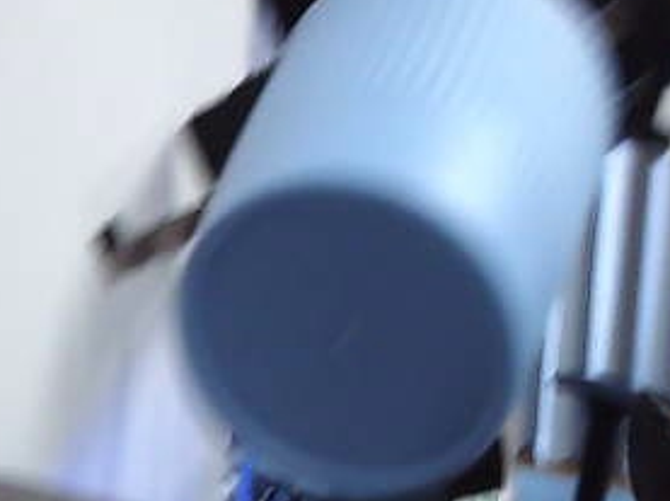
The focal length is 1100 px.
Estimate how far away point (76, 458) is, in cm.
149.4
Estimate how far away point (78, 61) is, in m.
1.375
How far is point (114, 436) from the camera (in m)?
1.572
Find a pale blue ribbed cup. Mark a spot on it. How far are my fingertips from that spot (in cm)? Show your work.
Where the fingertips would meet: pixel (288, 436), depth ≈ 13.3 cm
Pale blue ribbed cup: pixel (407, 187), depth ≈ 18.1 cm
Ahead = object depth − fingertip depth = 18.1 − 13.3 = 4.8 cm
Right of the fingertips ≈ 2.0 cm
Down from the fingertips ≈ -3.1 cm
Distance = √(ahead² + right² + down²) = √(4.8² + 2.0² + (-3.1)²) = 6.1 cm
